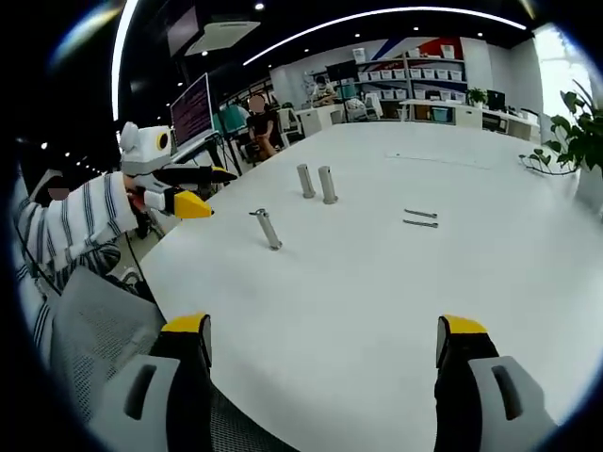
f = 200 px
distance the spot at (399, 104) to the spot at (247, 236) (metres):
5.328
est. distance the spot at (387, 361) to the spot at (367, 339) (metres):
0.028
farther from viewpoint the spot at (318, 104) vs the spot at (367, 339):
spot at (318, 104)
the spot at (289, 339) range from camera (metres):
0.169
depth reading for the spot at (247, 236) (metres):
0.327
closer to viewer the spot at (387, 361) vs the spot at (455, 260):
spot at (387, 361)
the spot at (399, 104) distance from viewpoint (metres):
3.969
